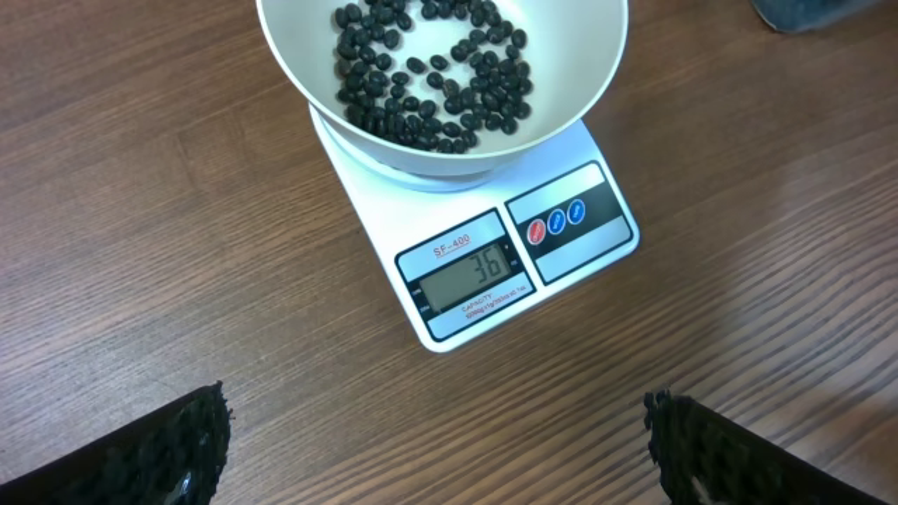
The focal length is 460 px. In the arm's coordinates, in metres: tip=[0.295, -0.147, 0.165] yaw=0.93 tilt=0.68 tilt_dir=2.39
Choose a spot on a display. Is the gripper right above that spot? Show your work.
Display: at (479, 271)
Spot straight below the gripper: (419, 375)
Error right in the image ≈ 0.032 m
Error up in the image ≈ 0.059 m
Image right, in the arm's axes = (cos(yaw), sin(yaw)) = (cos(0.93), sin(0.93)) = (0.598, 0.802)
Image up, in the arm's axes = (-sin(yaw), cos(yaw)) = (-0.802, 0.598)
Move = error right · image right + error up · image up = 0.032 · (0.598, 0.802) + 0.059 · (-0.802, 0.598) = (-0.028, 0.061) m
Goal = tip + move = (0.295, -0.147) + (-0.028, 0.061) = (0.267, -0.086) m
Distance to move = √((-0.028)² + 0.061²) = 0.067 m
Lined up (within 0.02 m)? 0.067 ≥ 0.02, so no
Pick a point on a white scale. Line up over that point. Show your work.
White scale: at (491, 239)
Spot straight below the gripper: (419, 375)
Error right in the image ≈ 0.039 m
Error up in the image ≈ 0.078 m
Image right, in the arm's axes = (cos(yaw), sin(yaw)) = (cos(0.93), sin(0.93)) = (0.598, 0.802)
Image up, in the arm's axes = (-sin(yaw), cos(yaw)) = (-0.802, 0.598)
Move = error right · image right + error up · image up = 0.039 · (0.598, 0.802) + 0.078 · (-0.802, 0.598) = (-0.039, 0.078) m
Goal = tip + move = (0.295, -0.147) + (-0.039, 0.078) = (0.256, -0.069) m
Distance to move = √((-0.039)² + 0.078²) = 0.087 m
Lined up before the move (within 0.02 m)? 0.087 ≥ 0.02, so no
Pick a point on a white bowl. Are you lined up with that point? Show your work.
White bowl: at (575, 28)
Spot straight below the gripper: (419, 375)
Error right in the image ≈ 0.076 m
Error up in the image ≈ 0.183 m
Image right, in the arm's axes = (cos(yaw), sin(yaw)) = (cos(0.93), sin(0.93)) = (0.598, 0.802)
Image up, in the arm's axes = (-sin(yaw), cos(yaw)) = (-0.802, 0.598)
Move = error right · image right + error up · image up = 0.076 · (0.598, 0.802) + 0.183 · (-0.802, 0.598) = (-0.101, 0.170) m
Goal = tip + move = (0.295, -0.147) + (-0.101, 0.170) = (0.194, 0.023) m
Distance to move = √((-0.101)² + 0.170²) = 0.198 m
Lined up (within 0.02 m)? 0.198 ≥ 0.02, so no
